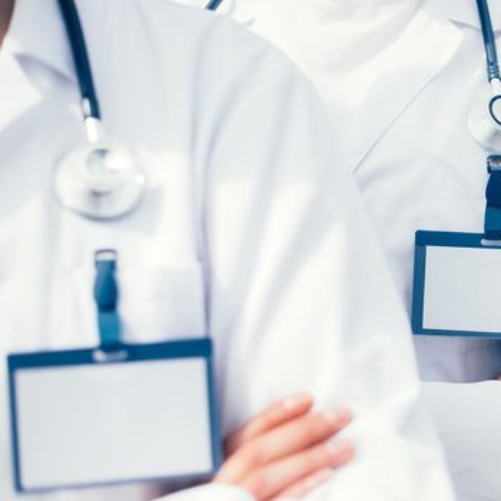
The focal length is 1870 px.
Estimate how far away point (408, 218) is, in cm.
117.4
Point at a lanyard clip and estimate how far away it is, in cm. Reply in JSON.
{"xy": [106, 299], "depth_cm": 94.3}
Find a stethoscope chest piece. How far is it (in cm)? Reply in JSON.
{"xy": [99, 181], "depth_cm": 94.7}
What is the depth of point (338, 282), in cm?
96.0
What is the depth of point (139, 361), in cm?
94.3
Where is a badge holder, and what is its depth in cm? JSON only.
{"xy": [113, 408], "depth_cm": 94.2}
